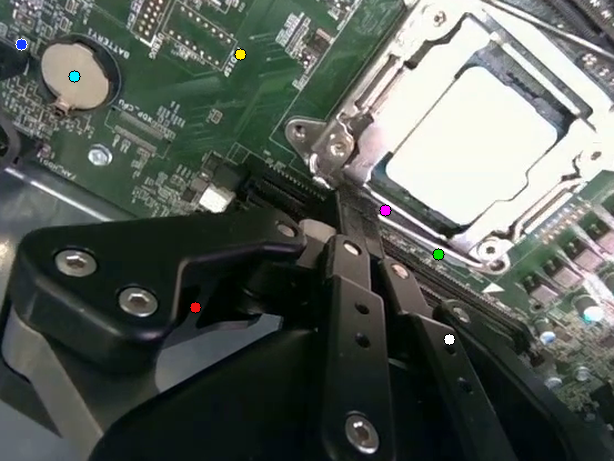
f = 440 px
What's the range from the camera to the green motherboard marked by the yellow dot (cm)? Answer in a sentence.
The camera is 13.6 centimetres from the green motherboard marked by the yellow dot.
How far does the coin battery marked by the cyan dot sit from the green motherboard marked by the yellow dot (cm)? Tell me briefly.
Somewhere around 5.1 centimetres.
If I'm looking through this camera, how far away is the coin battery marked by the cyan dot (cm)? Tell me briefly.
Depth: 13.5 centimetres.
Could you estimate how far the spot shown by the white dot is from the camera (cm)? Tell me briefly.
Estimated at 9.8 centimetres.
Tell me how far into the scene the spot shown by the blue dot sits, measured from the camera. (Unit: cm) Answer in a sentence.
The depth is 13.7 centimetres.
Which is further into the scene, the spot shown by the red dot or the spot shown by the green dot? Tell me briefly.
The spot shown by the green dot, by depth.
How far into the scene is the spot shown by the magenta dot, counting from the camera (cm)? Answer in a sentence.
Its depth is about 16.0 centimetres.
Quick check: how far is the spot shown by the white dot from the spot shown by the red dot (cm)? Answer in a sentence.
It comes to 5.7 centimetres.
